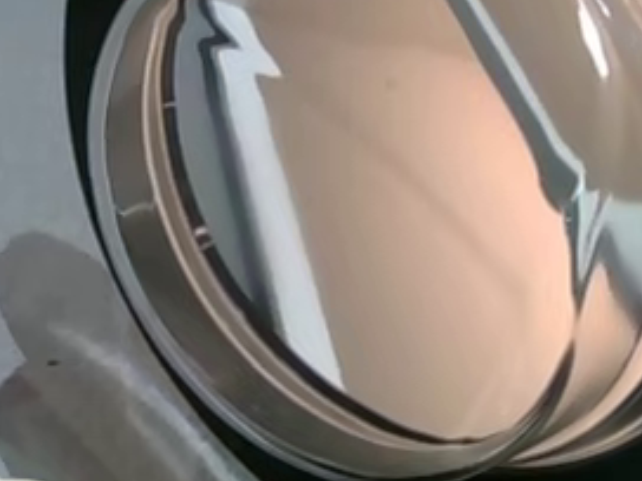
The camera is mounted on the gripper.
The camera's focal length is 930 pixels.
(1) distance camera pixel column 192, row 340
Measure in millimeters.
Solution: About 432 mm
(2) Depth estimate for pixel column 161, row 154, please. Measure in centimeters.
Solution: About 42.1 cm
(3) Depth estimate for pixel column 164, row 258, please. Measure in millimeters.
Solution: About 431 mm
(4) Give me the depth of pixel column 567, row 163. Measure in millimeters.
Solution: About 311 mm
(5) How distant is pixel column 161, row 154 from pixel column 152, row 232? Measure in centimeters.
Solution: About 3.7 cm
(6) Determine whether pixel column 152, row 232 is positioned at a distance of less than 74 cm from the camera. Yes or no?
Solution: Yes
